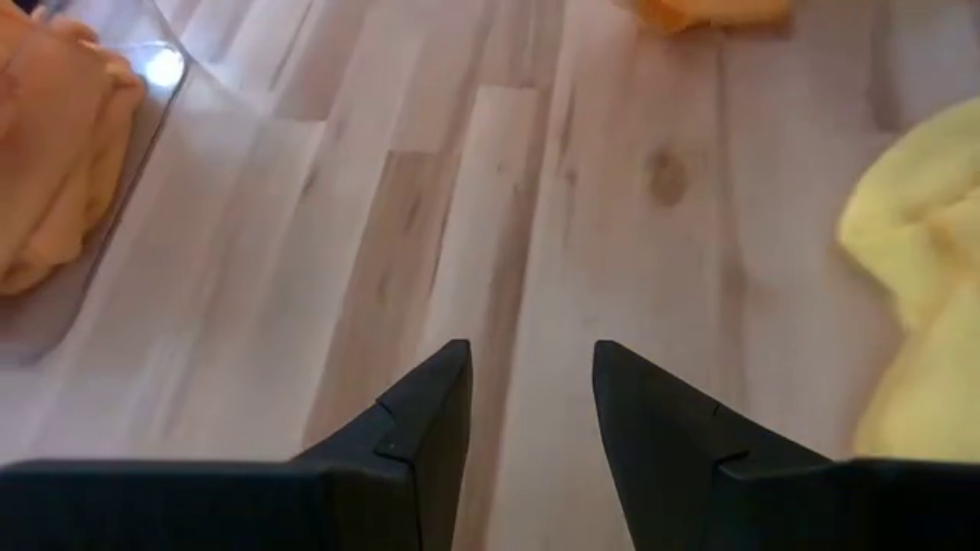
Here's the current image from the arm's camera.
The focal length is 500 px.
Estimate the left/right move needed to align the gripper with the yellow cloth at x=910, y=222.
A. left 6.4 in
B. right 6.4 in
B. right 6.4 in
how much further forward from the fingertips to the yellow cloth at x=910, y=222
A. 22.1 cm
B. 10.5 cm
B. 10.5 cm
